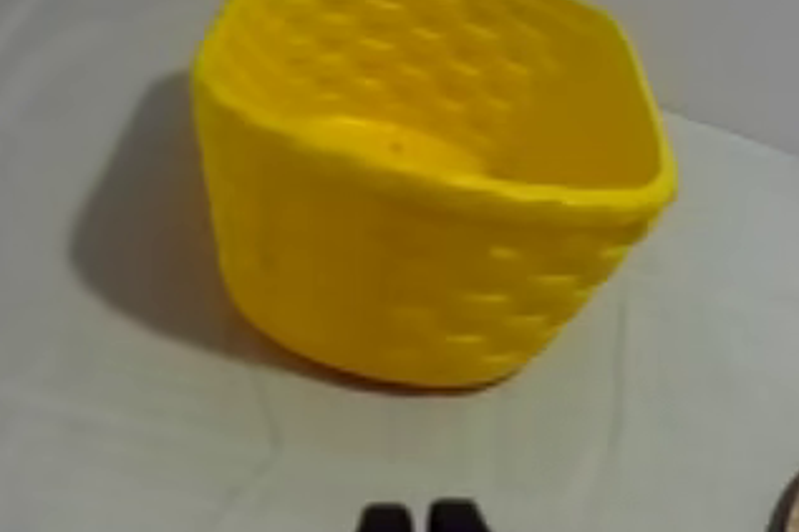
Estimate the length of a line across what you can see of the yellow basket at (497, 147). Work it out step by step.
True size ≈ 17.2 cm
Opposite edges: (194, 80), (626, 249)
Apparent size = √((626 - 194)² + (249 - 80)²) = 464 px
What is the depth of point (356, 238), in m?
0.341
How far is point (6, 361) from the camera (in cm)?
36.9
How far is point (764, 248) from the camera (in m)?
0.599
